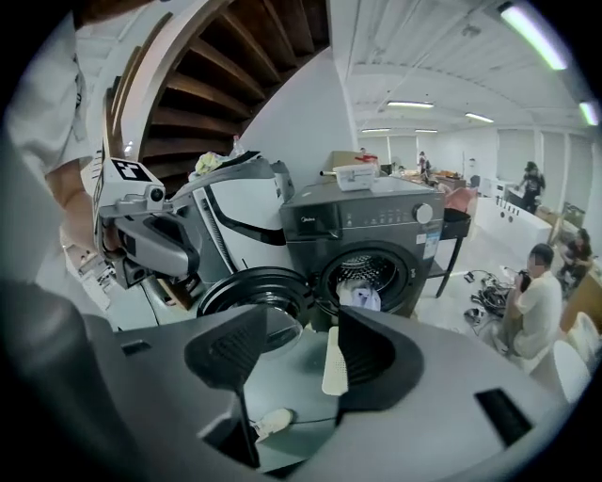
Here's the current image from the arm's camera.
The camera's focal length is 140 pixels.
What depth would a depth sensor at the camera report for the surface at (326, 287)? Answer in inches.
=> That's 24.4 inches.
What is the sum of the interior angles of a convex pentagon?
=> The interior angles of a convex pentagon sum to 540 degrees.
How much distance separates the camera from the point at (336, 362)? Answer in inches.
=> I'd estimate 22.5 inches.
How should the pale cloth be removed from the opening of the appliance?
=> It should be grasped securely by a loose fold and drawn straight out slowly, so that it does not catch on the rim.
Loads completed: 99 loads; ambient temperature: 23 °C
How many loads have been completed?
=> 99 loads.
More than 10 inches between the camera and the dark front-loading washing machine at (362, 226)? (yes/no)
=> Yes
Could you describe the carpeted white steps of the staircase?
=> The steps of the staircase are in fact dark brown and appear to be bare wood.
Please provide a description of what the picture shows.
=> The picture is a wide-angle view past gripper jaws towards a dark front-loading washing machine with its door open, with a curved staircase behind it and several people in a bright room to the right.
